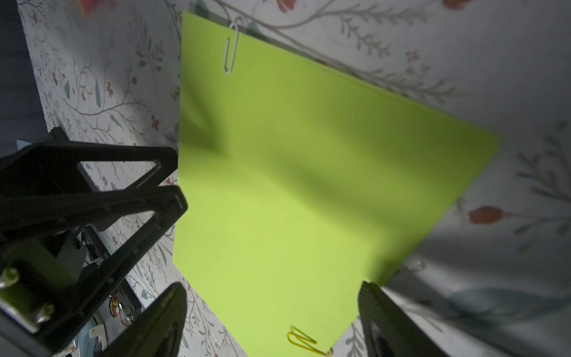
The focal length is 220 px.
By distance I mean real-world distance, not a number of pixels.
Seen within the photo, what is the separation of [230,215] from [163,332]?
0.257 ft

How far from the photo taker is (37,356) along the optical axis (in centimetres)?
9.7

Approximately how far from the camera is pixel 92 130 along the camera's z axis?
0.27m

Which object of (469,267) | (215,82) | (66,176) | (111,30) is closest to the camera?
(469,267)

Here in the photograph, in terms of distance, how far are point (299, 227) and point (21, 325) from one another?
12.1cm

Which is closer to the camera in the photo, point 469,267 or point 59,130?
point 469,267

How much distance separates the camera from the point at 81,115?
27.9cm

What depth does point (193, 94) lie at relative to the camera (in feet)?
0.45

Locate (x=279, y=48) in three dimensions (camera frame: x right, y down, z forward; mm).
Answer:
(-3, -53, 96)

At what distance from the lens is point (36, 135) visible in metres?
0.45

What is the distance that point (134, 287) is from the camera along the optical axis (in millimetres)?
346

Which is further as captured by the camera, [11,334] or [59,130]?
[59,130]

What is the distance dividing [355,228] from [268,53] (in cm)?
8.3

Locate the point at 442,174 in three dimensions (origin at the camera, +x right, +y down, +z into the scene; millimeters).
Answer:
(52, -2, 77)

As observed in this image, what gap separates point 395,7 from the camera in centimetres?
7.1

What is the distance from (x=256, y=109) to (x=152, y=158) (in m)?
0.10

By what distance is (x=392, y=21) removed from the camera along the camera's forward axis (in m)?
0.07
